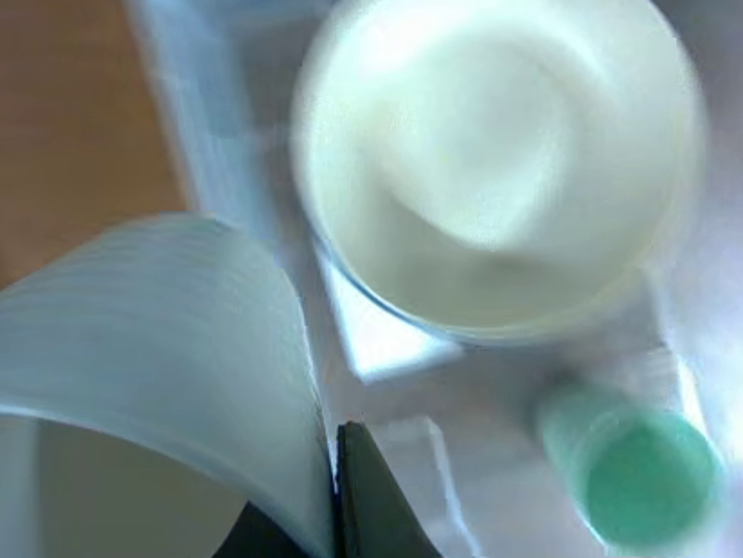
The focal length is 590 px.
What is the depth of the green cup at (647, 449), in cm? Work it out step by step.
True size ≈ 7.1 cm
Endpoints: (571, 493), (691, 424)
Apparent size = √((691 − 571)² + (493 − 424)²) = 138 px
Depth = focal length × true size ÷ apparent size = 590 × 7.1 ÷ 138 = 30.4 cm
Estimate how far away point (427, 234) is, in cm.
35.7
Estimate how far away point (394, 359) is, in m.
0.39
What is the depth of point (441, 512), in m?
0.40
